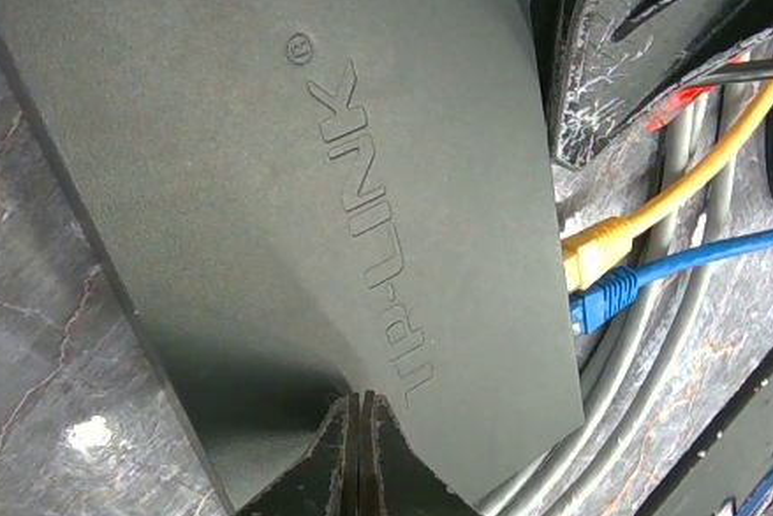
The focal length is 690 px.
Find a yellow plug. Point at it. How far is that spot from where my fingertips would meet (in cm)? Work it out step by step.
Where the fingertips would meet: pixel (359, 411), depth: about 14.9 cm
Yellow plug: pixel (594, 250), depth: about 19.0 cm
Forward = object depth - fingertip depth = 19.0 - 14.9 = 4.1 cm
Right of the fingertips: about 6.4 cm
Down from the fingertips: about -3.9 cm
Distance = sqrt(forward^2 + right^2 + down^2) = sqrt(4.1^2 + 6.4^2 + (-3.9)^2) = 8.5 cm
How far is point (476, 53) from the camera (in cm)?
14.3
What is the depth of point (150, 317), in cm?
12.6
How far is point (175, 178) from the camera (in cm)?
12.0
